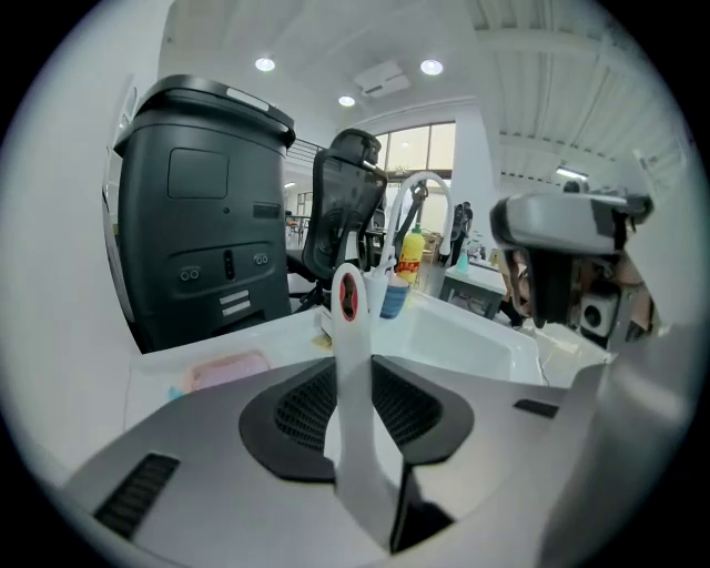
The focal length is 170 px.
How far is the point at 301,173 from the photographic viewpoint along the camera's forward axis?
17.503 ft

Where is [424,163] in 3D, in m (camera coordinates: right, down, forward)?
(2.313, -3.796, 4.594)

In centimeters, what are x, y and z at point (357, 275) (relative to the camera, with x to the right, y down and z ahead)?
(0.3, -0.2, 11.3)

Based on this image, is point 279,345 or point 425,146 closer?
point 279,345

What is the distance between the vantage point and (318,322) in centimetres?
32.5

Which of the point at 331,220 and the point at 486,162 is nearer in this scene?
the point at 331,220

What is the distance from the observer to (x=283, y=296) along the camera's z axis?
64.1 cm

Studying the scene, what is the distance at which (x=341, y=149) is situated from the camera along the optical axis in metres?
0.660

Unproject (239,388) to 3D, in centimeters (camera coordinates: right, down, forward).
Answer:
(-5.8, 5.6, 6.5)

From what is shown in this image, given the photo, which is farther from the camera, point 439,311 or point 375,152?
point 375,152

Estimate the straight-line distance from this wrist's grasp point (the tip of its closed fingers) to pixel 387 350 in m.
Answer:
0.356

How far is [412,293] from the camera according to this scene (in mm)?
533

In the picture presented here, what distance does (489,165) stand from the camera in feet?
9.947

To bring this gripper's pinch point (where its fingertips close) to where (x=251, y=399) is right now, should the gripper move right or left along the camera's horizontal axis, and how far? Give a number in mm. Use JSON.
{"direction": "left", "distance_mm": 55}

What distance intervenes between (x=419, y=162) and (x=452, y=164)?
3.644ft

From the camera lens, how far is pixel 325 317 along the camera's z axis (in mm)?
300

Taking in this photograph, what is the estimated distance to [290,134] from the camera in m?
0.437

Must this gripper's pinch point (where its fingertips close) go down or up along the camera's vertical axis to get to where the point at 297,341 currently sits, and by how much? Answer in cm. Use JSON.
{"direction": "down", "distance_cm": 5.9}

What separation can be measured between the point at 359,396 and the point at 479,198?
201.96 inches

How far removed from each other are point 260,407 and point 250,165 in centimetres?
56.8

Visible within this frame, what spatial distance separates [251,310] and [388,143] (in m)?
7.300

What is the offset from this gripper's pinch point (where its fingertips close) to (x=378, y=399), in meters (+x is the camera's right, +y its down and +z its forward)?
(0.009, 0.028, -0.013)

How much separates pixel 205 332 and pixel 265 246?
0.326m

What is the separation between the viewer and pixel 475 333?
0.364 m

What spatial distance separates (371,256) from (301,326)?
106.0cm

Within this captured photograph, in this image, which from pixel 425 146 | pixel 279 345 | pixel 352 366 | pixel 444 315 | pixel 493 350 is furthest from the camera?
pixel 425 146

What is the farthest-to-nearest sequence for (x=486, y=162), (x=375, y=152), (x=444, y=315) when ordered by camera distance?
1. (x=486, y=162)
2. (x=375, y=152)
3. (x=444, y=315)
